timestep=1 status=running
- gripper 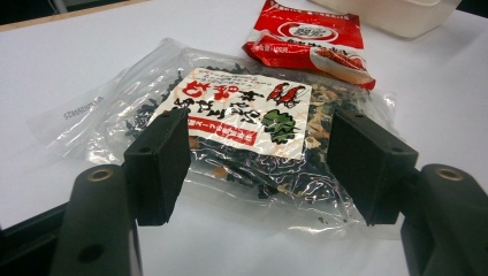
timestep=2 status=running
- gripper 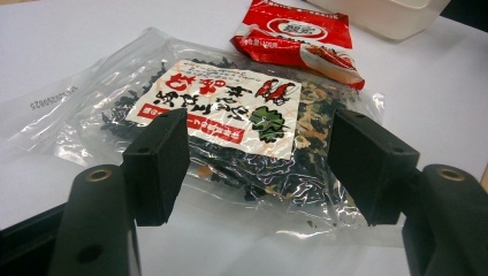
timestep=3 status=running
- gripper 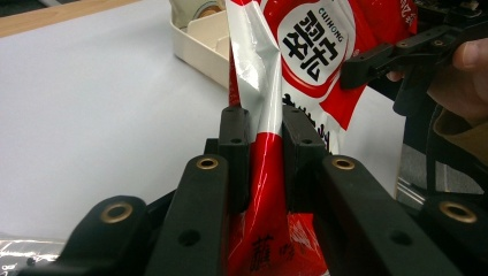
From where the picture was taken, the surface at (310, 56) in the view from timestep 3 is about 15.3 cm away.
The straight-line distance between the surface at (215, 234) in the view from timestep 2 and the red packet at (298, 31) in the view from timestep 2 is 31.1 cm.
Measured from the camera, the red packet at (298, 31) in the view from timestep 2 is 35.7 cm away.
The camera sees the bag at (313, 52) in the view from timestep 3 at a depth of 15.5 cm.
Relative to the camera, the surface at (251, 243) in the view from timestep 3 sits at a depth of 8.6 cm.
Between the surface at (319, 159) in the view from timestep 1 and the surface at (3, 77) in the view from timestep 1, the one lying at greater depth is the surface at (3, 77) in the view from timestep 1.
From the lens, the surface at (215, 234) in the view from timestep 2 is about 15.0 cm away.
